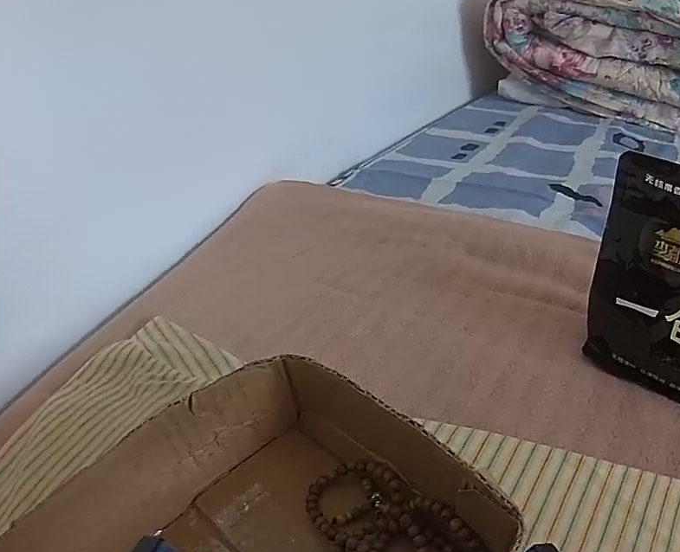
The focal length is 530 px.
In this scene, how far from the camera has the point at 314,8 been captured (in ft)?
2.10

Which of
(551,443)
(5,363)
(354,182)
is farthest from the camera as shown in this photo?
(354,182)

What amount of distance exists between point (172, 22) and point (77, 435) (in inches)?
15.53

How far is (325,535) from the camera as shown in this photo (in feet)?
0.81

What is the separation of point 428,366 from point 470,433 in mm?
71

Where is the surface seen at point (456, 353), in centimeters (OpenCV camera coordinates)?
(8.4, 5.4, 37.2)

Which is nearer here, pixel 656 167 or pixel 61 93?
pixel 656 167

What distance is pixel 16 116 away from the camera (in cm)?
36.6

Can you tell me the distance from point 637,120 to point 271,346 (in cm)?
90.5

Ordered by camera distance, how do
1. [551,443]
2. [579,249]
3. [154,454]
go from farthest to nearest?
[579,249], [551,443], [154,454]

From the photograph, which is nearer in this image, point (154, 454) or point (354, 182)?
point (154, 454)

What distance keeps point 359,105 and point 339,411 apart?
597 millimetres

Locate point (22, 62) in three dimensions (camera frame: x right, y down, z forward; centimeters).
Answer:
(-25.2, -19.1, 35.7)

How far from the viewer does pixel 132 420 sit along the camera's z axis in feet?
1.11

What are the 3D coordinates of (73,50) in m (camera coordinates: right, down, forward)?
(-0.225, -0.209, 0.393)

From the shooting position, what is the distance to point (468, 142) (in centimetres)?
83.7

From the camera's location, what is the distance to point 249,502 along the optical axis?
10.60 inches

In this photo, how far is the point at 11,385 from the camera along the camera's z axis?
40.2 centimetres

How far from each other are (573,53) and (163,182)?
32.74 inches

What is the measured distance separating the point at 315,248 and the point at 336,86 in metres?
0.31

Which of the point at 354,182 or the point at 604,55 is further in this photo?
the point at 604,55

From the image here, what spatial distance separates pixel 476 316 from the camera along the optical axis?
16.11 inches

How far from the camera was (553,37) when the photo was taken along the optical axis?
36.71 inches
